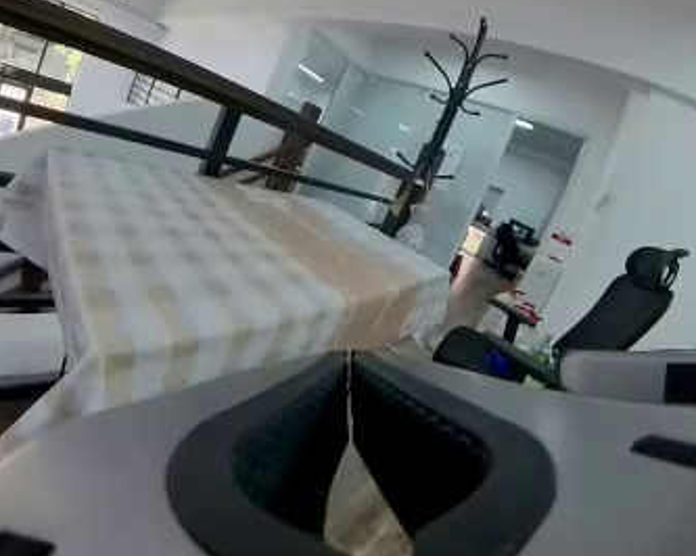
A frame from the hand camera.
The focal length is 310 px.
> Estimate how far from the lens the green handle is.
Not in frame.
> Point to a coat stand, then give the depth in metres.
(x=452, y=109), 1.16 m
